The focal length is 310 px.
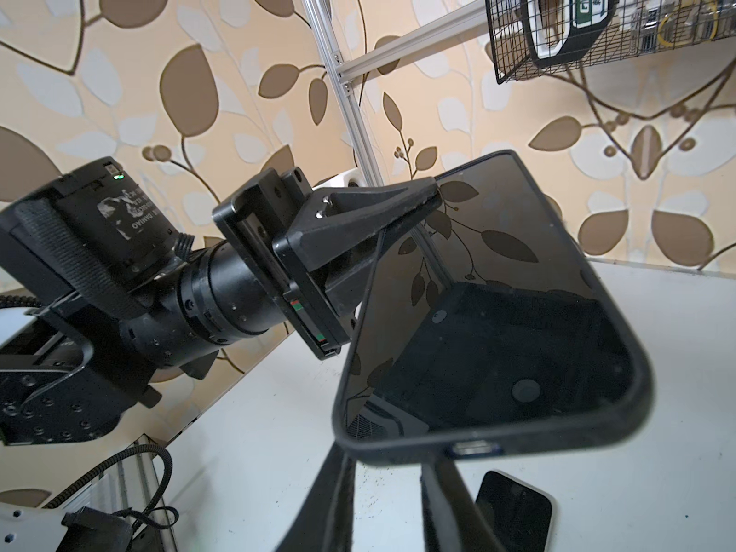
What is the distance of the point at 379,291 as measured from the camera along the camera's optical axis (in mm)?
120

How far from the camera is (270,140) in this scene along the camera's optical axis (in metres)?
0.70

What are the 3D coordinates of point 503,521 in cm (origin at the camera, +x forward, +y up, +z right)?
(30.6, -23.0, 13.7)

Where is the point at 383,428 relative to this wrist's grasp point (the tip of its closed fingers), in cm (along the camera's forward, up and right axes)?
(-2.1, 1.4, -0.1)

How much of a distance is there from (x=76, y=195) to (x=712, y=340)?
2.036 ft

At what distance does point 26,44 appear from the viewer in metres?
0.46

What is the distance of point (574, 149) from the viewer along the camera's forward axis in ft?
1.63

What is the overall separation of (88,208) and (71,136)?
1.624 feet

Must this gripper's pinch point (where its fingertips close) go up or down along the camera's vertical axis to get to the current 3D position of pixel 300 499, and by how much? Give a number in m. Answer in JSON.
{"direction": "down", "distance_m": 0.224}

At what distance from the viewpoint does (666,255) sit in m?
0.48

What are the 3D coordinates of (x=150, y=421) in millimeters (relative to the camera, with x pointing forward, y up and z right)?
(639, -265, -423)

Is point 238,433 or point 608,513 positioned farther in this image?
point 238,433

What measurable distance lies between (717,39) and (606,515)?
16.10 inches

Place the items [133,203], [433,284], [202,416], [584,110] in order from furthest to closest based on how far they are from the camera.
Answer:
1. [202,416]
2. [584,110]
3. [133,203]
4. [433,284]

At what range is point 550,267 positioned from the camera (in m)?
0.09

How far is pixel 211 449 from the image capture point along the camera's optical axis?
0.54m

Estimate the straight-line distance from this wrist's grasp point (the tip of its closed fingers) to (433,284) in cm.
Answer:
5.0

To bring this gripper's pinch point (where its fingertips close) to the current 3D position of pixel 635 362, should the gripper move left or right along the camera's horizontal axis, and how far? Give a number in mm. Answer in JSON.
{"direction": "right", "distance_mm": 46}

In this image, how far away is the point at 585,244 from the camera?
568 mm

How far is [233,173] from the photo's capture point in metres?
0.66

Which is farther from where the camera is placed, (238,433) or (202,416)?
(202,416)

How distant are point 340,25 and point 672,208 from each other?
729 mm

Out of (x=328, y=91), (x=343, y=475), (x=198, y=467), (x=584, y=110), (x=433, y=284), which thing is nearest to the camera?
(x=343, y=475)

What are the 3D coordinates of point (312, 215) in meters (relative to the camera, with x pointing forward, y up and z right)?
(0.167, 0.031, -0.029)

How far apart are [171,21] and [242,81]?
131mm

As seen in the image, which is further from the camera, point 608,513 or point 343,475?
point 608,513

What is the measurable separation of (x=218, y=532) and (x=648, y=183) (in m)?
0.78
